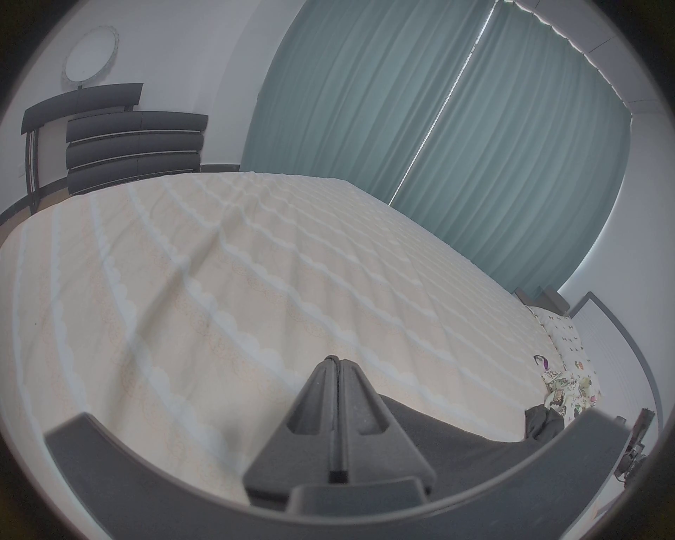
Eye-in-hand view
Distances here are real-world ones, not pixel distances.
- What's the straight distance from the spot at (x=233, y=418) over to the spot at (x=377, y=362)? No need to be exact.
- 6 inches.
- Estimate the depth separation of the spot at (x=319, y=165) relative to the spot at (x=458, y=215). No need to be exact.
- 11 inches.
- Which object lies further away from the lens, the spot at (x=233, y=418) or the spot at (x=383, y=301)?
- The spot at (x=383, y=301).
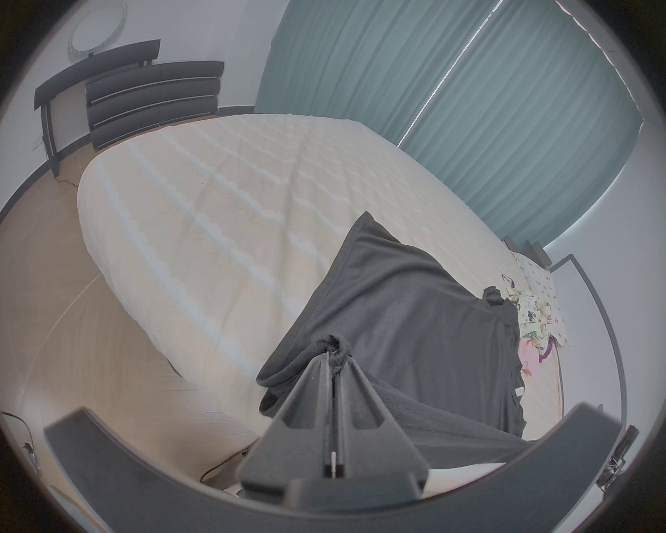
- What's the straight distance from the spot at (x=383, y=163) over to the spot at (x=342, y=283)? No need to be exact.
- 24 inches.
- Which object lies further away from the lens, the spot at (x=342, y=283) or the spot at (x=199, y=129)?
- The spot at (x=199, y=129).
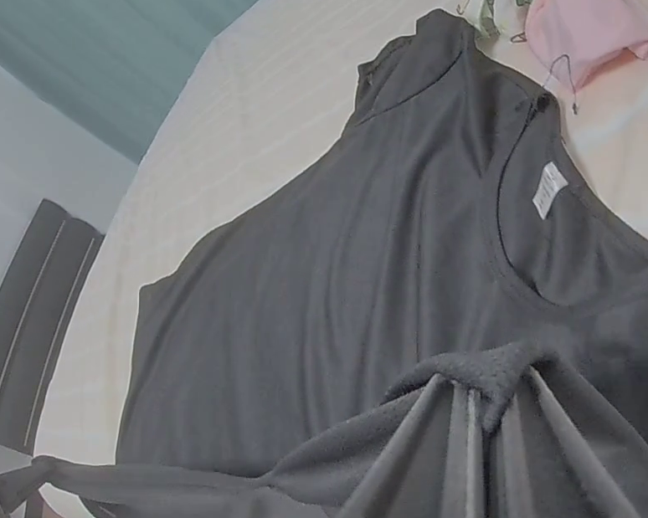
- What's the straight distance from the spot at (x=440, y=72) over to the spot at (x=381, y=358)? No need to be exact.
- 10 inches.
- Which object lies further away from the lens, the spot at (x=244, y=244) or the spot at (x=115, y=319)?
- The spot at (x=115, y=319).
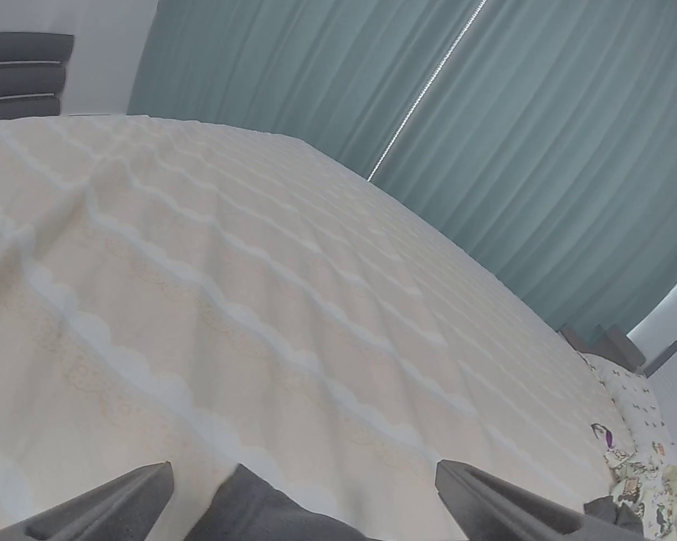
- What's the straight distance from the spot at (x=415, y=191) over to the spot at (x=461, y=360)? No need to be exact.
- 46 inches.
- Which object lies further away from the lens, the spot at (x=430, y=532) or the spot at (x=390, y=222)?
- The spot at (x=390, y=222).
